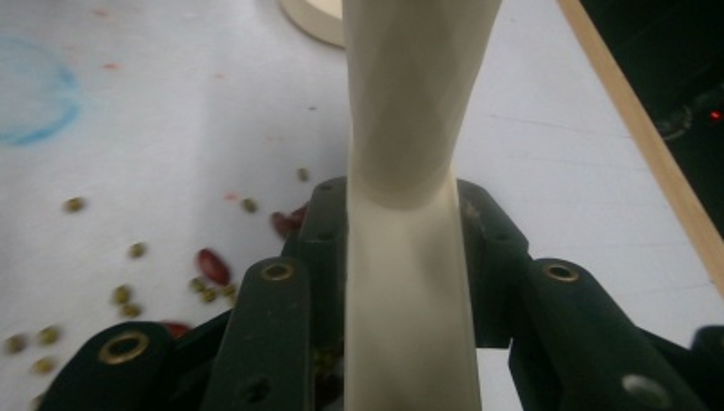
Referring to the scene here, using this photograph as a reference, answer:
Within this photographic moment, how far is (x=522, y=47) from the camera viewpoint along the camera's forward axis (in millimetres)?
302

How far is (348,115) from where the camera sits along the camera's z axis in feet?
0.64

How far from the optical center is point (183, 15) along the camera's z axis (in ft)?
0.59

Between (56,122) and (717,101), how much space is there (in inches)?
74.63

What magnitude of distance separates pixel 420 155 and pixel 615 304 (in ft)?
0.15

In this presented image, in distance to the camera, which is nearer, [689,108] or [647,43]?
[647,43]

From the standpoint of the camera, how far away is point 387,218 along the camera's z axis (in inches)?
3.70

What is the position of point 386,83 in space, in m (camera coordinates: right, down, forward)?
(0.005, -0.023, 0.074)

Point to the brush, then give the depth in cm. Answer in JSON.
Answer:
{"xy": [407, 166], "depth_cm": 9.1}

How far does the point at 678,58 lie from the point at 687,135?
42.1 centimetres

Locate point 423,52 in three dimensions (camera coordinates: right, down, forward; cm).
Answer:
(1.1, -2.7, 6.7)

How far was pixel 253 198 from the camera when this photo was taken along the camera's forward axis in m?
0.15

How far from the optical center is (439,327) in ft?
0.26

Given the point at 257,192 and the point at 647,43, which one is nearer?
the point at 257,192

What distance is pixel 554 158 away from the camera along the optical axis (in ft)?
0.82

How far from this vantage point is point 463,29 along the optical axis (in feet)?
0.21

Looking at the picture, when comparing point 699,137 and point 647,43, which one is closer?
point 647,43

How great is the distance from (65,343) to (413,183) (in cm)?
10.7
